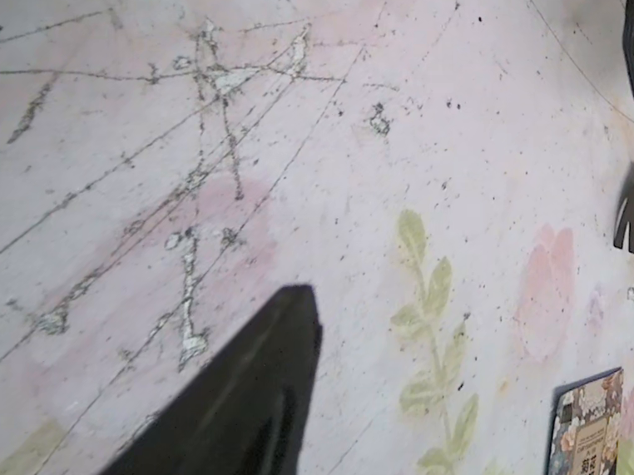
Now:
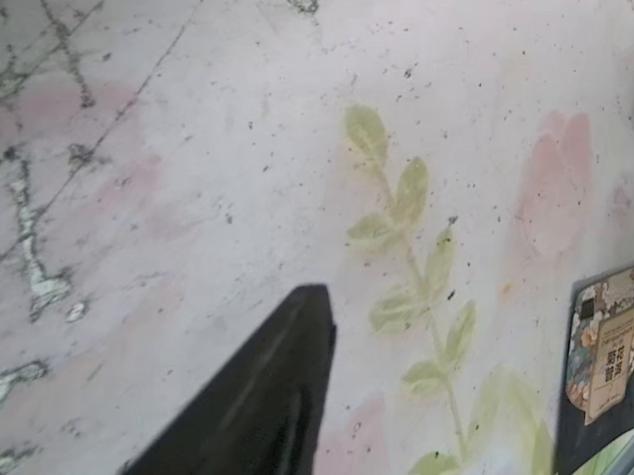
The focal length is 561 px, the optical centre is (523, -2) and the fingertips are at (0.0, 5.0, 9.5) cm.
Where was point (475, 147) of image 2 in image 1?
[487, 252]
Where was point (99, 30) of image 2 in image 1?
[254, 141]
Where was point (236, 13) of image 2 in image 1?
[337, 132]
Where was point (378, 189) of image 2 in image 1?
[416, 282]
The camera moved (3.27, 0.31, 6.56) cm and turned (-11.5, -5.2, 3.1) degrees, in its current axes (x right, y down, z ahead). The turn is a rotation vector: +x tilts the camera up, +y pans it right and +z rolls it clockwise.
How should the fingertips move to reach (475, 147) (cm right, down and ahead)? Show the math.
Match in image 1: (487, 252)
Lens distortion: small
Corrected for the turn = (487, 252) rotated by (11.5, 5.2, -3.1) degrees = (549, 126)
Disparity in x = 549 - 475 = 74 px
Pixels from centre = 549 - 523 = 26 px
Depth = (focal length * move right - pixels from centre * move ahead) / disparity = (561 * 3.27 - 26 * 6.56) / 74 = (1834.47 - 170.56) / 74 = 1663.91 / 74 = 22.5 cm
Right of the camera ~ -1.9 cm
Down from the camera ~ 5.6 cm
From the fingertips = (right, down, depth) - fingertips = (-1.9, 5.6, 22.5) - (0.0, 5.0, 9.5) = (-1.9, 0.6, 13.0) cm
Would the fingertips close on that exact spot? no
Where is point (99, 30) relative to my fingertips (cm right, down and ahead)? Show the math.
Match in image 1: (254, 141)
Lens distortion: small
Corrected for the turn = (254, 141) rotated by (11.5, 5.2, -3.1) degrees = (326, 34)
Disparity in x = 326 - 99 = 227 px
Pixels from centre = 326 - 523 = -197 px
Depth = (focal length * move right - pixels from centre * move ahead) / disparity = (561 * 3.27 - (-197) * 6.56) / 227 = (1834.47 - (-1292.32)) / 227 = 3126.79 / 227 = 13.8 cm
Right of the camera = (x - centre x) * depth / focal length = (99 - 523) * 13.8 / 561 = -10.4 cm
Down from the camera = (y - centre y) * depth / focal length = (30 - (-2)) * 13.8 / 561 = 0.8 cm
From the fingertips = (right, down, depth) - fingertips = (-10.4, 0.8, 13.8) - (0.0, 5.0, 9.5) = (-10.4, -4.2, 4.3) cm
Would the fingertips close on that exact spot? no
